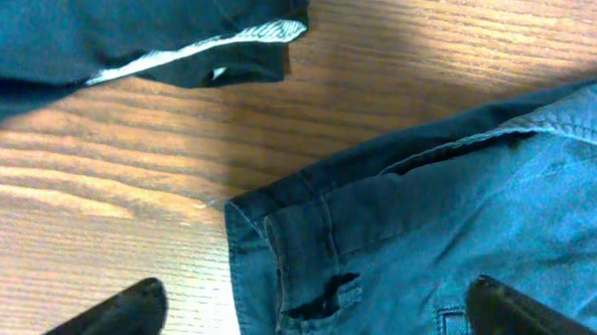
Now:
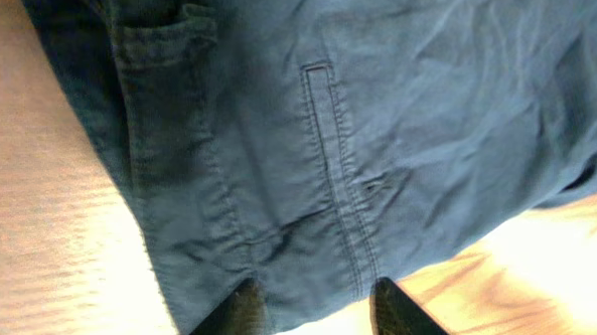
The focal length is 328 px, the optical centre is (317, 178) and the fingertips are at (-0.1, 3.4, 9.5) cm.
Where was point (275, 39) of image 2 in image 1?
[415, 283]
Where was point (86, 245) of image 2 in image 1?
out of view
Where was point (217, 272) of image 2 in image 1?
out of view
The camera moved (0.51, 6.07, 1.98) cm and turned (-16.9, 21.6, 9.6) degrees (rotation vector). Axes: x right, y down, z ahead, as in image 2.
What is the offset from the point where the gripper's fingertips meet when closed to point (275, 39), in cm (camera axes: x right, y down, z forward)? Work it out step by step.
In image 1: (415, 283)
Lens distortion: small
With the camera's turn undone = (415, 283) rotated by (16.9, -21.6, -9.6) degrees = (294, 174)
Shift in y = 174 − 39 = 135 px
Pixels from centre = 174 − 178 = -4 px
Depth = (focal length × move down − pixels from centre × move ahead) ÷ shift = (328 × 6.07 − (-4) × 1.98) ÷ 135 = (1990.96 − (-7.92)) ÷ 135 = 1998.88 ÷ 135 = 14.8 cm
Right of the camera = (x − centre x) × depth ÷ focal length = (275 − 317) × 14.8 ÷ 328 = -1.9 cm
Down from the camera = (y − centre y) × depth ÷ focal length = (39 − 178) × 14.8 ÷ 328 = -6.3 cm
Offset = (right, down, depth) − fingertips = (-1.9, -6.3, 14.8) − (-0.1, 3.4, 9.5) = (-1.8, -9.7, 5.3) cm
Is that point where the fingertips would close? no
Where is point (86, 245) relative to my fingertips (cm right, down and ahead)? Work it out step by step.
In image 1: out of view, so can't triangulate
Estimated depth ≈ 15.6 cm
Right of the camera ≈ -11.2 cm
Down from the camera ≈ 3.2 cm
Offset = (right, down, depth) − fingertips = (-11.2, 3.2, 15.6) − (-0.1, 3.4, 9.5) = (-11.1, -0.2, 6.1) cm
Is that point where the fingertips would close? no
